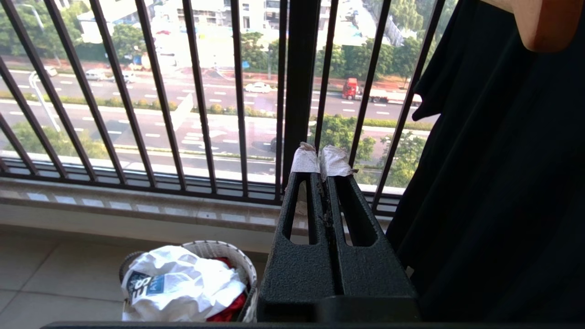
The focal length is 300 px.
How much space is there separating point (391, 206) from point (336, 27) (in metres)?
0.705

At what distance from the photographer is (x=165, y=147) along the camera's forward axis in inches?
44.54

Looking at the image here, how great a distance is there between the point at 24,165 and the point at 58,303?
58.3 centimetres

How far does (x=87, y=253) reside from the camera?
1304 millimetres

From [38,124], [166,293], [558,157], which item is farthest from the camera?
[38,124]

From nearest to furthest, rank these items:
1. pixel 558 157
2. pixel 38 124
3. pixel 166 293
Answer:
1. pixel 558 157
2. pixel 166 293
3. pixel 38 124

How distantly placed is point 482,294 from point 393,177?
0.677m

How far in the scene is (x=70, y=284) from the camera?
120.6cm

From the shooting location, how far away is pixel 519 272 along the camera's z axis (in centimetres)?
40.4

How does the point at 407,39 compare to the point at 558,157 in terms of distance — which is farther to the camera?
the point at 407,39

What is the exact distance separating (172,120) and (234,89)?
263 mm

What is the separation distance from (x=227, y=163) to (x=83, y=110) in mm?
532

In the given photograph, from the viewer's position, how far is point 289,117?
0.984 meters

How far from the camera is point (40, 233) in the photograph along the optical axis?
4.413 feet

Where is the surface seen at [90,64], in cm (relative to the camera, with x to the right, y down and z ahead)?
(-63.6, -30.8, 91.7)

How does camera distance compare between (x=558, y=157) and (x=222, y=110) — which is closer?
(x=558, y=157)

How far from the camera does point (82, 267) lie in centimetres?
125.9

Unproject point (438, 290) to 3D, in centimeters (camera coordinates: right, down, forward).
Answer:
(27.2, 24.0, 56.0)

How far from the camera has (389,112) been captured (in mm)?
942

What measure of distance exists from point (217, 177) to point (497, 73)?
102.7cm

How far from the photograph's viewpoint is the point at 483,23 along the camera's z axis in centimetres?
42.3

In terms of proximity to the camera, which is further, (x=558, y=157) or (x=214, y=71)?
(x=214, y=71)

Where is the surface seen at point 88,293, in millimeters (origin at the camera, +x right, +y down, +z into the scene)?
(-828, 520, 1183)
